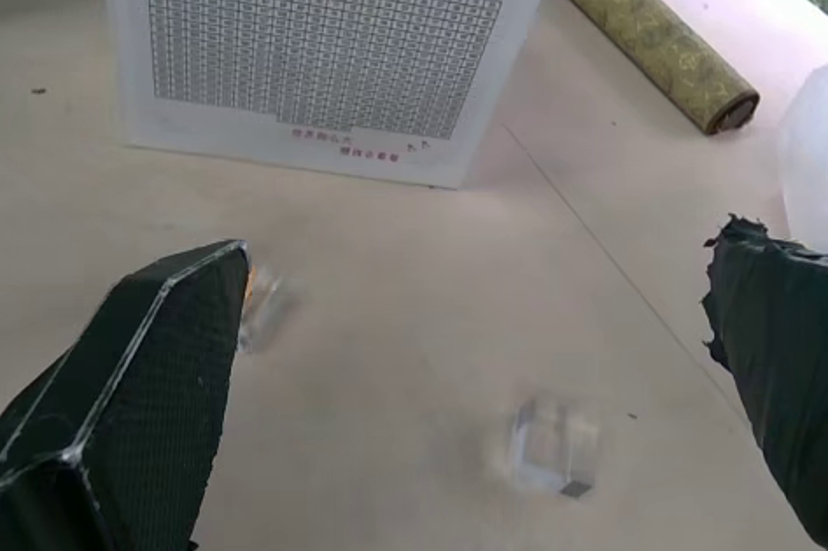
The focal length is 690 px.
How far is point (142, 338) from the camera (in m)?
0.068
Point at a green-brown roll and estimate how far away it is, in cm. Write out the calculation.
Location: (648, 28)
Opposite edges: (623, 51), (667, 7)
Size in the image = √((667 - 623)² + (51 - 7)²) = 62 px
True size ≈ 3.6 cm
Distance = focal length · true size / size in the image = 690 · 3.6 / 62 = 40.1 cm
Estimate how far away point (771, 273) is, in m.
0.087
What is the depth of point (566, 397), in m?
0.293
